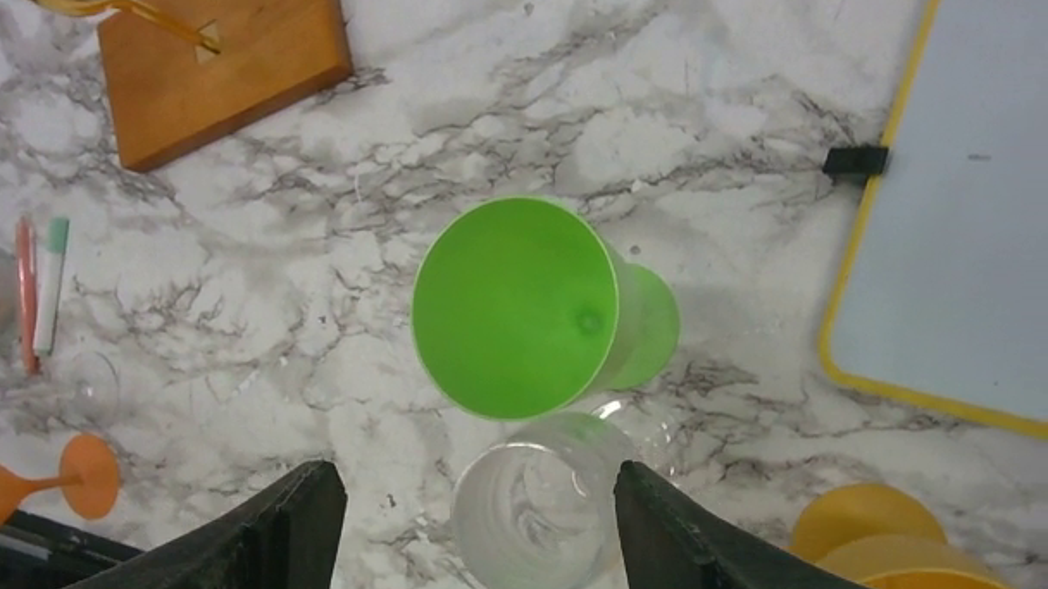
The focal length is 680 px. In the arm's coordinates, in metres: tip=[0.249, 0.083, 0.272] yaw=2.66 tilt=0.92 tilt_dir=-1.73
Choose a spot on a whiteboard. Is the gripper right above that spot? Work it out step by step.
Whiteboard: pixel (938, 303)
Going straight down, the gripper lands at: (596, 434)
Offset right in the picture ≈ 0.123 m
Offset up in the picture ≈ 0.048 m
Picture right, in the arm's axes = (cos(yaw), sin(yaw)) = (cos(2.66), sin(2.66)) = (-0.886, 0.463)
Picture up, in the arm's axes = (-sin(yaw), cos(yaw)) = (-0.463, -0.886)
Move = offset right · picture right + offset up · picture up = 0.123 · (-0.886, 0.463) + 0.048 · (-0.463, -0.886) = (-0.131, 0.014) m
Goal = tip + move = (0.249, 0.083) + (-0.131, 0.014) = (0.118, 0.097) m
Length of the move = √((-0.131)² + 0.014²) = 0.132 m
Lined up (within 0.02 m)? 0.132 ≥ 0.02, so no
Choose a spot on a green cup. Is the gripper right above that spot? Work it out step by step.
Green cup: pixel (533, 319)
Going straight down, the gripper lands at: (596, 434)
Offset right in the picture ≈ -0.046 m
Offset up in the picture ≈ 0.048 m
Picture right, in the arm's axes = (cos(yaw), sin(yaw)) = (cos(2.66), sin(2.66)) = (-0.886, 0.463)
Picture up, in the arm's axes = (-sin(yaw), cos(yaw)) = (-0.463, -0.886)
Move = offset right · picture right + offset up · picture up = -0.046 · (-0.886, 0.463) + 0.048 · (-0.463, -0.886) = (0.019, -0.064) m
Goal = tip + move = (0.249, 0.083) + (0.019, -0.064) = (0.268, 0.019) m
Length of the move = √(0.019² + (-0.064)²) = 0.067 m
Lined up (within 0.02 m)? 0.067 ≥ 0.02, so no
